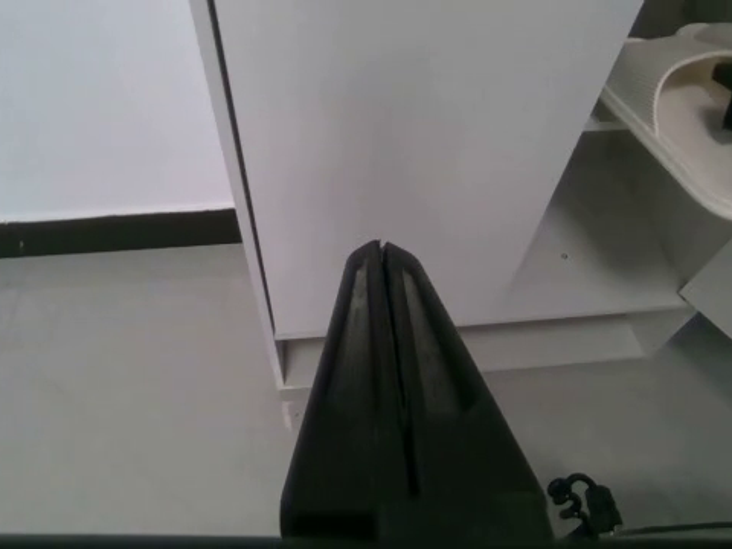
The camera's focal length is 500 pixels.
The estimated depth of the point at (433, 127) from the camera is 0.287 metres.
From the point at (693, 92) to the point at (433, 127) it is 0.185 metres.
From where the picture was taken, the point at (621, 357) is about 0.574 metres away.
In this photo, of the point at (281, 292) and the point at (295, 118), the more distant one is the point at (281, 292).
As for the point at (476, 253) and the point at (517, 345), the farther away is the point at (517, 345).
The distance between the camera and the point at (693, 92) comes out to 0.335 metres.
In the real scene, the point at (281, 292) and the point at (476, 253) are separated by 0.152 metres, point to point.
